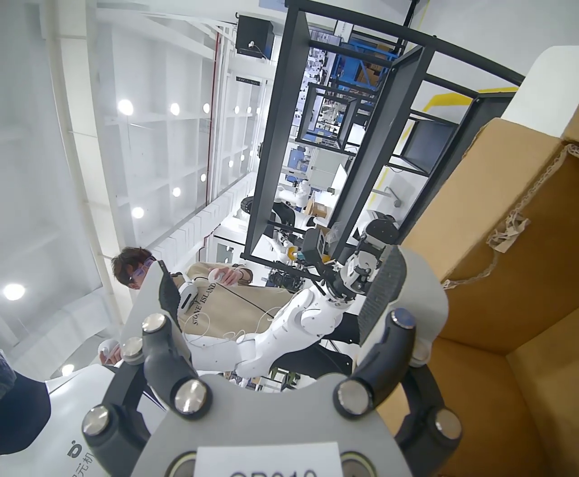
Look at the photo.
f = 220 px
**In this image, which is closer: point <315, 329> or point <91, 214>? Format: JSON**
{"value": "point <315, 329>"}

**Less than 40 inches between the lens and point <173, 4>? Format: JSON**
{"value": false}

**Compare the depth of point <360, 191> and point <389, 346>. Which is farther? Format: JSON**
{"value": "point <360, 191>"}

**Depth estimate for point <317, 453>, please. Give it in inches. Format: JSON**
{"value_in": 1.8}

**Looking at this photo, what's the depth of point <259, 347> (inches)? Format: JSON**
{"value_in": 23.0}

